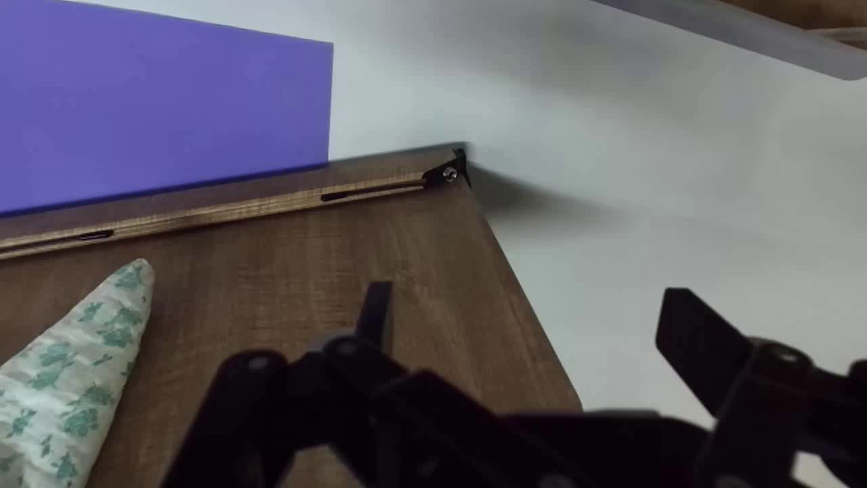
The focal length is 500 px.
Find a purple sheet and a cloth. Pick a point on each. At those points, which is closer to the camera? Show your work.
Purple sheet: pixel (170, 102), depth ≈ 38.9 cm
Cloth: pixel (74, 385), depth ≈ 25.8 cm
Comparison: 25.8 < 38.9
Answer: cloth
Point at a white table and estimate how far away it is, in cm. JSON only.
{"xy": [610, 183], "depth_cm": 50.0}
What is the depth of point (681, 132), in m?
0.492
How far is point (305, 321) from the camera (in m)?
0.319
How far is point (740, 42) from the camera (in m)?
0.450
